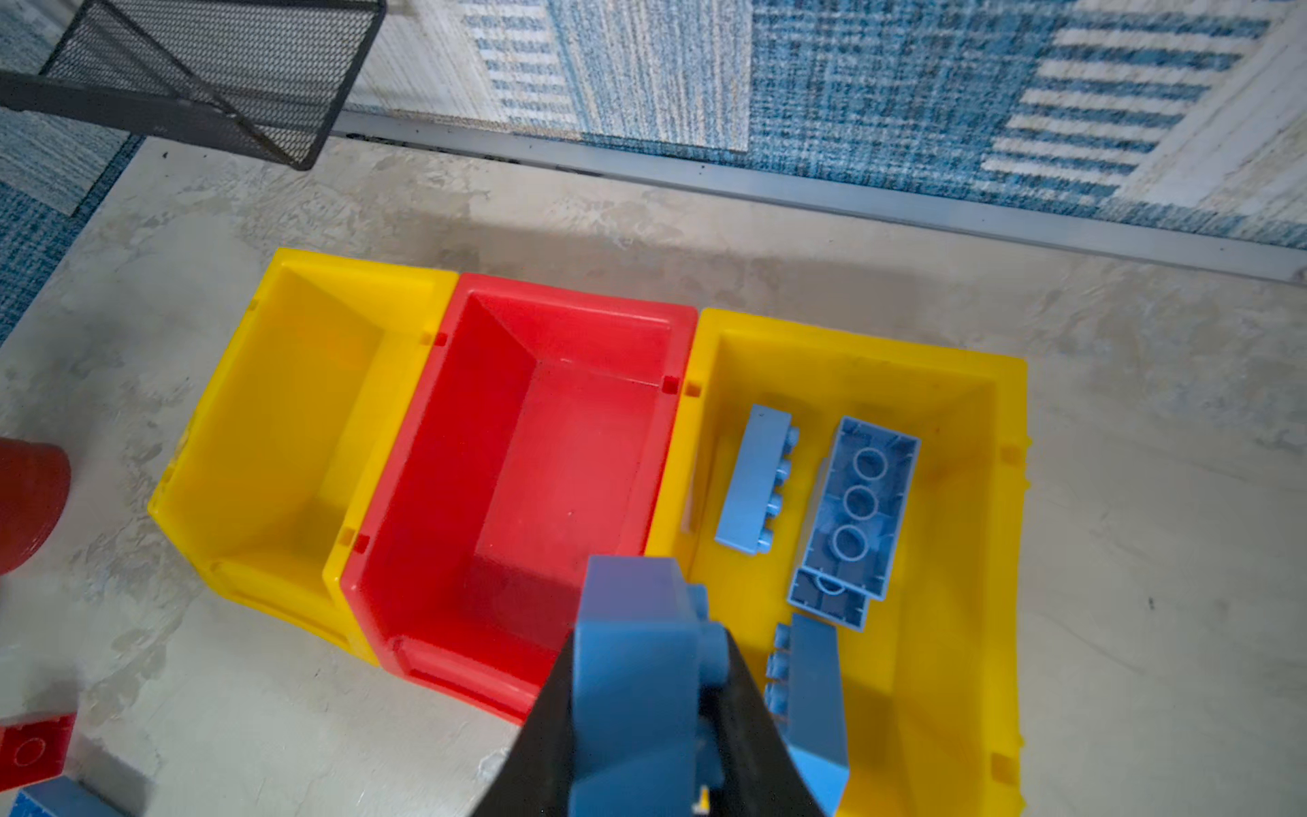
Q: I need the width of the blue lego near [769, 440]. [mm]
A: About 22 millimetres across.
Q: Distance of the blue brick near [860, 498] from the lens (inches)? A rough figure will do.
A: Looks like 8 inches.
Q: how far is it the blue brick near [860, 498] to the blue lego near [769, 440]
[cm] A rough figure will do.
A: Around 4 centimetres, point to point.
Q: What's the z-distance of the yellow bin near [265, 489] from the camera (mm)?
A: I'd say 266 millimetres.
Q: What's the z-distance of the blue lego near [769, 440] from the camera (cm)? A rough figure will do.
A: Close to 21 centimetres.
